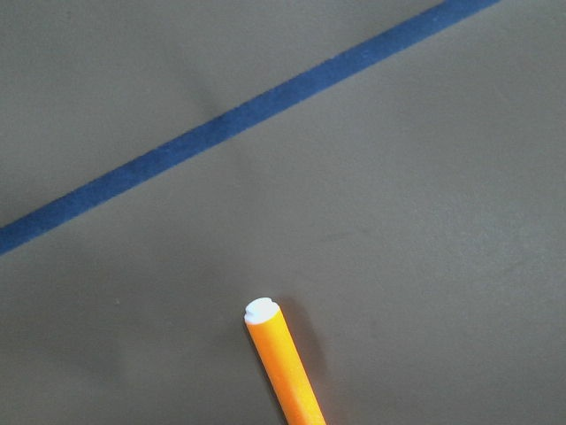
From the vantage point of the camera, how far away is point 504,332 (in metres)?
0.193

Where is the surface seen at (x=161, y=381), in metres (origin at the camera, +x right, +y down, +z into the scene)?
(-0.055, 0.075, 0.186)

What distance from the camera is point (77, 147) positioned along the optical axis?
0.169m

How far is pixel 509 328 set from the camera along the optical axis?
19.3cm

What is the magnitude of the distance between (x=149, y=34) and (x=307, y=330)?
14.2 cm

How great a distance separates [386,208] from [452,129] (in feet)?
0.144

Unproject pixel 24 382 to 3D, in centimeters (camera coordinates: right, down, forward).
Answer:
(-11.5, 7.5, 18.2)

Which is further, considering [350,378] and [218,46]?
[350,378]

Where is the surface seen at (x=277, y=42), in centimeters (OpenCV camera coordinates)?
(-0.3, -7.0, 16.8)

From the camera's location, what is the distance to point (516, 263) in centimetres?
18.9

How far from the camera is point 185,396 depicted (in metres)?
0.188

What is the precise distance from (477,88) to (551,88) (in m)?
0.034

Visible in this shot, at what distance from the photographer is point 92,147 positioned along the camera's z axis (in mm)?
169

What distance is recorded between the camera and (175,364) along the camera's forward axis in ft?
0.608

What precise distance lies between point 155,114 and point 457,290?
6.06 inches

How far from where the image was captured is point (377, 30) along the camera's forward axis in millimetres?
170

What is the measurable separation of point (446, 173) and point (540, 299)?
0.077 metres

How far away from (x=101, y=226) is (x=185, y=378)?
0.078m

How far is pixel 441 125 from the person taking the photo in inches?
6.97

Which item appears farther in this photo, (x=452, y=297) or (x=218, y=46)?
(x=452, y=297)
